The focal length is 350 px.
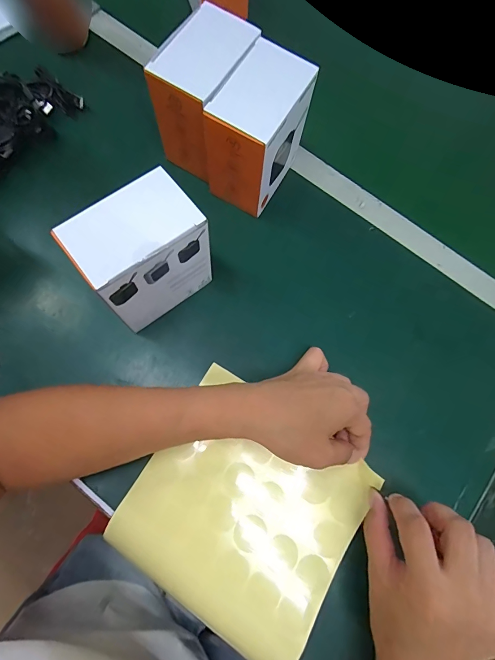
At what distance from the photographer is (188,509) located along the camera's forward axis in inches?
12.29

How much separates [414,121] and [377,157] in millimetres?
99

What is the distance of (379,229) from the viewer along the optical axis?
1.327 feet

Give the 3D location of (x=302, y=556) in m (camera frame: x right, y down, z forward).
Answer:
(0.049, 0.199, 0.309)

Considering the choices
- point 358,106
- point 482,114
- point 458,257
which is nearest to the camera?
point 458,257

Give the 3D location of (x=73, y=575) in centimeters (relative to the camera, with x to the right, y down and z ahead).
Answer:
(-21.2, 30.0, 43.0)

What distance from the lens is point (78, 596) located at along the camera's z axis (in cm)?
40.4

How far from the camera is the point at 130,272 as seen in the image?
0.260 meters

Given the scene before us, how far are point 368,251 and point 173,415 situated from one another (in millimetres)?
282

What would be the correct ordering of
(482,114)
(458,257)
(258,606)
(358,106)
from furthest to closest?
(358,106)
(482,114)
(458,257)
(258,606)

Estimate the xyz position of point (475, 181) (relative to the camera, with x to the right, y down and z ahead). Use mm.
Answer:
(494, -321, 764)

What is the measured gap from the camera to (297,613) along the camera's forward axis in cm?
29.6

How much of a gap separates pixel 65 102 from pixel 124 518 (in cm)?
46.1

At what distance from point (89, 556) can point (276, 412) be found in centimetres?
36.1

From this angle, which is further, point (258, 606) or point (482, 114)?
point (482, 114)

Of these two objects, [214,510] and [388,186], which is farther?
[388,186]

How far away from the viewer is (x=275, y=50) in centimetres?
31.8

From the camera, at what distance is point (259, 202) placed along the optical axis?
1.234ft

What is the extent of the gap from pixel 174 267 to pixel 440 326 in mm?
273

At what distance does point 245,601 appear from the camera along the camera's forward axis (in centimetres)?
30.0

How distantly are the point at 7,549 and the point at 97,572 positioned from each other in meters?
0.691

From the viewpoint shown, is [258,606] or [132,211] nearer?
[132,211]

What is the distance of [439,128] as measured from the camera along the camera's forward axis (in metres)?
0.770
